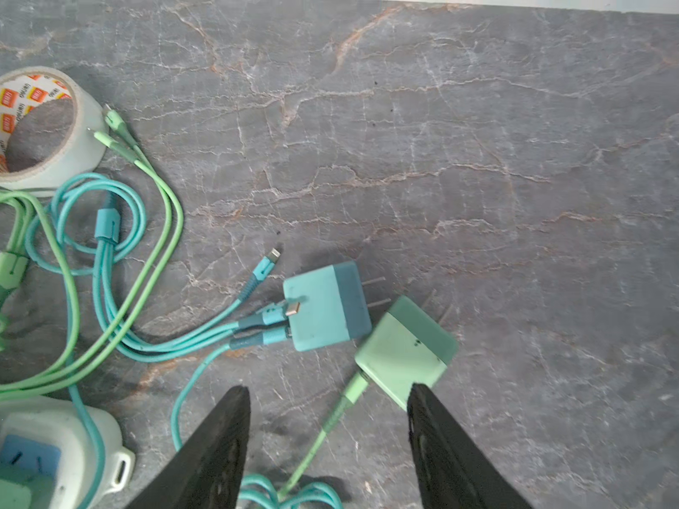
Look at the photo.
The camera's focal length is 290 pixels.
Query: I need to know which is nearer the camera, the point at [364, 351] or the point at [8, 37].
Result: The point at [364, 351] is closer.
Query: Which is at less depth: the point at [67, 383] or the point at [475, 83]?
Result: The point at [67, 383] is nearer.
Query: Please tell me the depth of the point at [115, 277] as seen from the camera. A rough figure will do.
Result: The point at [115, 277] sits about 20 centimeters away.
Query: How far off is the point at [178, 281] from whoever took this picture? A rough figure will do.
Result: Maybe 20 centimeters.
